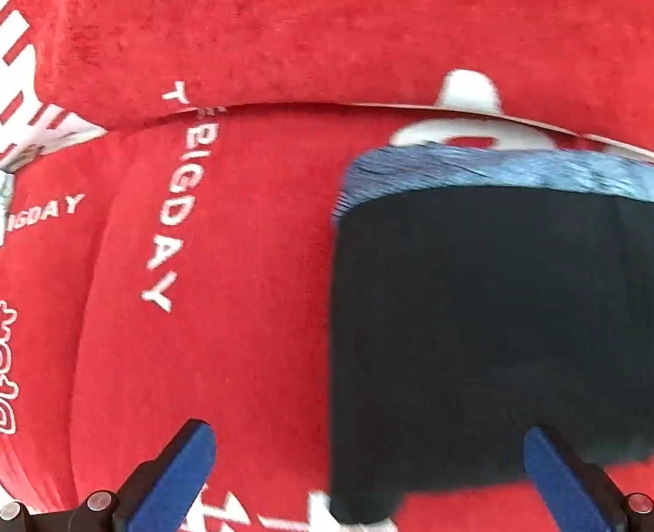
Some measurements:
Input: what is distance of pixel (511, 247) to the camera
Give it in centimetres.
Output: ~19.4 centimetres
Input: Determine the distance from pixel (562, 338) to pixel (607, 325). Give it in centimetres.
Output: ~3.3 centimetres
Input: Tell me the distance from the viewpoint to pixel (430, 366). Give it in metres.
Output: ~0.190 metres
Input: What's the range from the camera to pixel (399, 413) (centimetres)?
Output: ~18.6 centimetres
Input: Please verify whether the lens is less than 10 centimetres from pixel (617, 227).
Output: no
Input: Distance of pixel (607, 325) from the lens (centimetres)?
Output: ~17.2 centimetres
